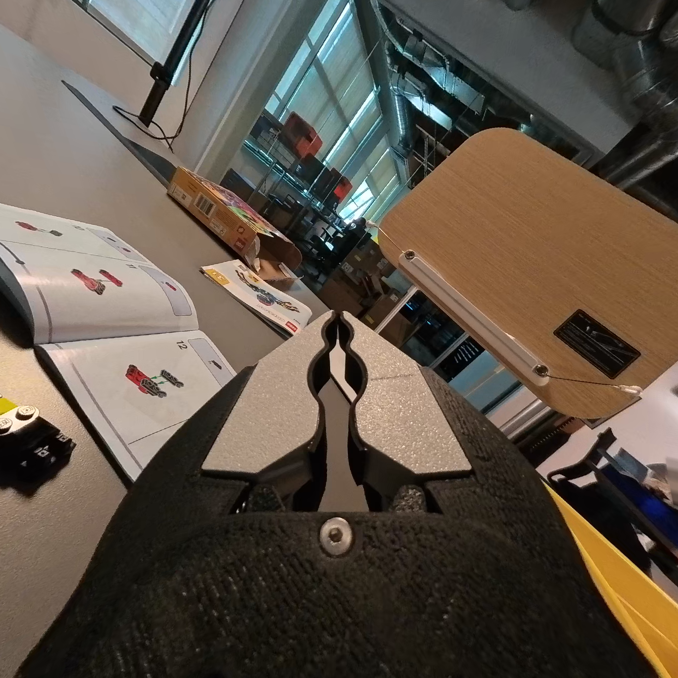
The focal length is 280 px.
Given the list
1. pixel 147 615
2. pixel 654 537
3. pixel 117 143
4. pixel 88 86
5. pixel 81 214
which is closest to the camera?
pixel 147 615

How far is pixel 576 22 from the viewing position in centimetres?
196.1

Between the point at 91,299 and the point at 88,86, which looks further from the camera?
the point at 88,86

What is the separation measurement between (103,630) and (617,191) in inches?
19.78

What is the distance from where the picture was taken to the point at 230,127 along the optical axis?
293.1 centimetres

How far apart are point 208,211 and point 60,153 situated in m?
0.16

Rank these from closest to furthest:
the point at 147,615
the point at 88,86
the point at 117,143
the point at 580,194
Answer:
the point at 147,615, the point at 580,194, the point at 117,143, the point at 88,86

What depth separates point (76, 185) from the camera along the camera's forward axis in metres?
0.28

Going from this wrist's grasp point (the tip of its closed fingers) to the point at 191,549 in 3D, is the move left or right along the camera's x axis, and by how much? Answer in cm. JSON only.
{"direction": "left", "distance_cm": 2.5}

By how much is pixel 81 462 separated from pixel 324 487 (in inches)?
5.54

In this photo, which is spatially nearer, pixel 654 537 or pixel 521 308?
pixel 521 308

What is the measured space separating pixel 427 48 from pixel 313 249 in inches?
109.10

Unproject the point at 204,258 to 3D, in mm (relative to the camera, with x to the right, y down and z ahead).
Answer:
(-167, -100, 352)

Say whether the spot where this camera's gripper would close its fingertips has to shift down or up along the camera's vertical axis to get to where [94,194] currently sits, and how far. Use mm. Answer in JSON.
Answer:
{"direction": "up", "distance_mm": 134}

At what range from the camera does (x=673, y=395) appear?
356.4 centimetres

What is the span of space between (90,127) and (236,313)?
40.0 centimetres

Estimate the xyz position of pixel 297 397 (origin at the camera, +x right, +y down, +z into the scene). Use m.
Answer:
(-0.012, 0.017, 0.084)

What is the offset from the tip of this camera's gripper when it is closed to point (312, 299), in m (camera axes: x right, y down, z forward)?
(-0.050, -0.062, 0.387)

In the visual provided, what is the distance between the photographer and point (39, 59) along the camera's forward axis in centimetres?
48.3

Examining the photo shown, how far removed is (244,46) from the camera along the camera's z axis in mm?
2627

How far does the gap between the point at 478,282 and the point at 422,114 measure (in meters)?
5.46

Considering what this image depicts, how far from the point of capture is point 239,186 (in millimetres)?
3447

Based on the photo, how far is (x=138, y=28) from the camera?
2272 mm

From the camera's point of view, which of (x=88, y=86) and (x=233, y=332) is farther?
(x=88, y=86)

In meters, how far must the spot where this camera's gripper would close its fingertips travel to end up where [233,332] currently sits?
0.16

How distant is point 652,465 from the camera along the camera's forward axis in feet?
6.06

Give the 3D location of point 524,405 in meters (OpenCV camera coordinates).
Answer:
(2.419, 0.861, 3.701)
